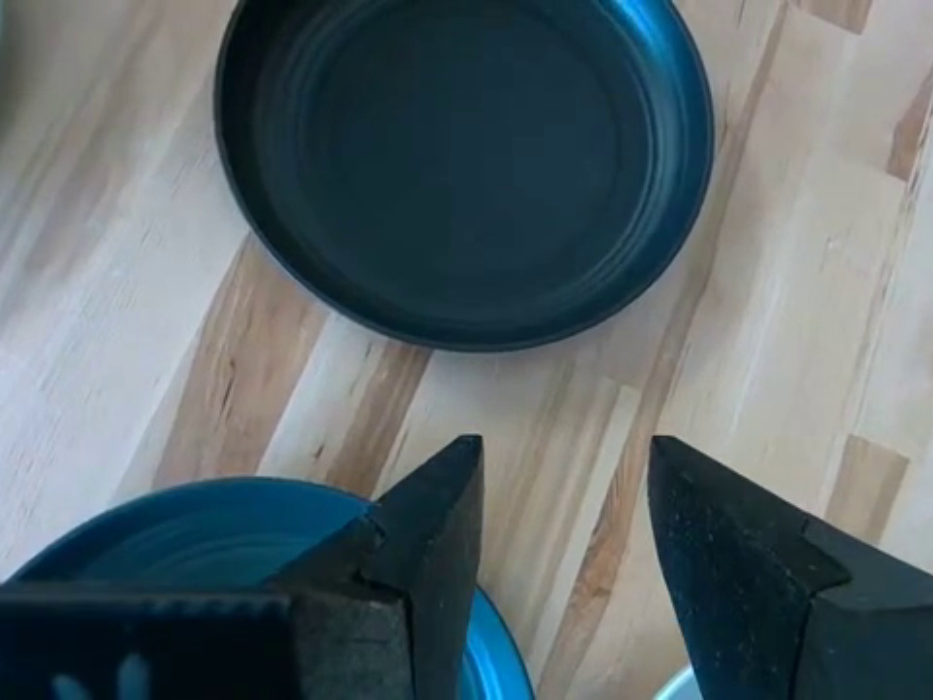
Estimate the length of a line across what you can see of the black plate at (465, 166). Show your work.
Physical span ≈ 19.0 cm
Edges: (226, 175), (710, 175)
Span in the image = 710 − 226 = 484 px
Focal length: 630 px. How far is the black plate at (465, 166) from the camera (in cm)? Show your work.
Depth = focal length × physical span / span in the image = 630 × 19.0 / 484 = 24.7 cm
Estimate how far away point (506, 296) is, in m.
0.256
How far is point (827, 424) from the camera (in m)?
0.278
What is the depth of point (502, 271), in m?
0.261
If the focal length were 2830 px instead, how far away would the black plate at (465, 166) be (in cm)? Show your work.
Depth = focal length × physical span / span in the image = 2830 × 19.0 / 484 = 111.1 cm
